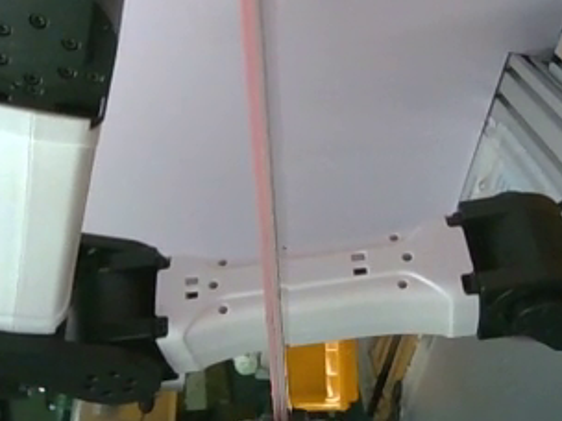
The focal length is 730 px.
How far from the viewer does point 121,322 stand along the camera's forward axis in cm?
44.2

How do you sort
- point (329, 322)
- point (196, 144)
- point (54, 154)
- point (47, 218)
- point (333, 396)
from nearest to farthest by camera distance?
point (54, 154) → point (47, 218) → point (329, 322) → point (196, 144) → point (333, 396)

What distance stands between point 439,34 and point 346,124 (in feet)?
0.423

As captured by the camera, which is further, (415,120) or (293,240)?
(293,240)

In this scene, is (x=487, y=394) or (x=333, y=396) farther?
(x=333, y=396)

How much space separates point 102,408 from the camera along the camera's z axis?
0.913m

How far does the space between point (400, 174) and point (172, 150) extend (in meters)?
0.249

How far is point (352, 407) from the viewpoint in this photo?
3.278 feet

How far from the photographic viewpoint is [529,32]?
2.335 feet

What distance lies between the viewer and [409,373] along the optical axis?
3.031 feet

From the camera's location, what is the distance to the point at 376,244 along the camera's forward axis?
45.2 cm

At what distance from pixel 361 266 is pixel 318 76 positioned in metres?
0.321

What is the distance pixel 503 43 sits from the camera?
71.6 centimetres

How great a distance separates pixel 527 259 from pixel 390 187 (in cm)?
38.7

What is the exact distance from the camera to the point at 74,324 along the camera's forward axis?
0.439 meters

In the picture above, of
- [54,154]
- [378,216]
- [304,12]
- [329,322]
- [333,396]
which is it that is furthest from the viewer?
[333,396]

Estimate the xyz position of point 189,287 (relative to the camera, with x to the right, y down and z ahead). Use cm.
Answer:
(-5.7, 4.7, 45.2)

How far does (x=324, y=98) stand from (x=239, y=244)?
0.205 m

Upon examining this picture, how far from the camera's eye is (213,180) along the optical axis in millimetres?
777

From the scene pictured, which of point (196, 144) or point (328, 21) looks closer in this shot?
point (328, 21)

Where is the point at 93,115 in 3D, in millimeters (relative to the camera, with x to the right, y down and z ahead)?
(-77, -39, 297)

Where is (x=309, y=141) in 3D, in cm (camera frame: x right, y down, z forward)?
(3.0, -7.3, 76.0)

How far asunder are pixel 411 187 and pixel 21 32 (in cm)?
60.7
